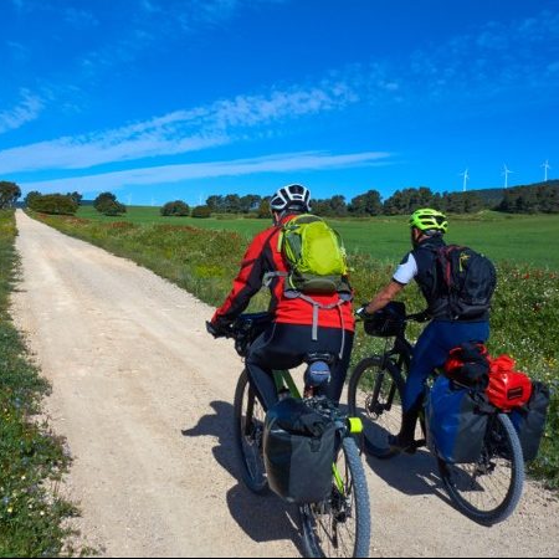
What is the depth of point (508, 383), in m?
3.277
